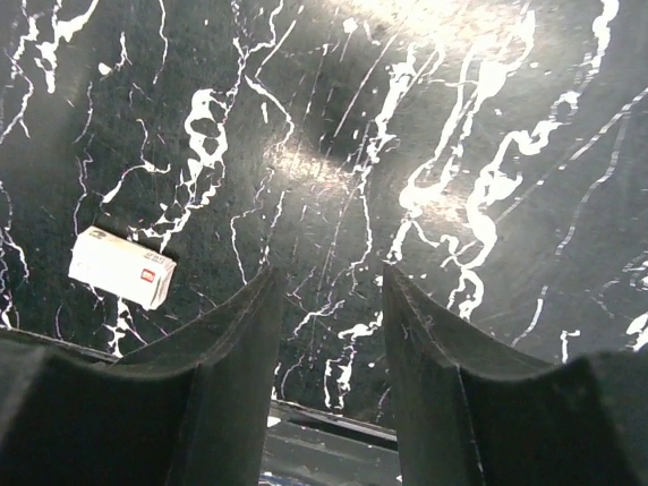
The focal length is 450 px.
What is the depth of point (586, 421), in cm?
3.7
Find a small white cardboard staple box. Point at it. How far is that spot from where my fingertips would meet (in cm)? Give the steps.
Where the fingertips would meet: at (331, 277), depth: about 14.9 cm
Small white cardboard staple box: at (117, 265), depth: about 26.8 cm
Ahead = object depth - fingertip depth = 26.8 - 14.9 = 11.9 cm
Right of the fingertips: about -13.1 cm
Down from the fingertips: about 0.9 cm
Straight-line distance = sqrt(ahead^2 + right^2 + down^2) = sqrt(11.9^2 + (-13.1)^2 + 0.9^2) = 17.7 cm
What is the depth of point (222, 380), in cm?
7.6
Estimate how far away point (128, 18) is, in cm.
23.2
